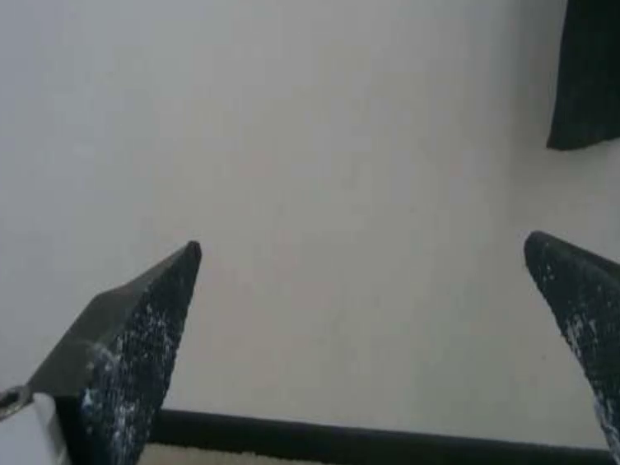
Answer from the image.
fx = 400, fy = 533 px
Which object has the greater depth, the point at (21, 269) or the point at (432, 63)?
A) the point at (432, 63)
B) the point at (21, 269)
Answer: B
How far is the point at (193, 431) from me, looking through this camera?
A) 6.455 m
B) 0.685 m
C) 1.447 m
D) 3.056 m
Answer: B
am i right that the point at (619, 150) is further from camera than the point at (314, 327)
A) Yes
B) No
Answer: B
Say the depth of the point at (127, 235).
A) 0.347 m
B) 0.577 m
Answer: B
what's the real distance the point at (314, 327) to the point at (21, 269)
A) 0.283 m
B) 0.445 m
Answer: B
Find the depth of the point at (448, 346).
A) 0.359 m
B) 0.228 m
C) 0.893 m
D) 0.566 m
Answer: D
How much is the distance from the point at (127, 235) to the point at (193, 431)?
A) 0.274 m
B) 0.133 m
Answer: A
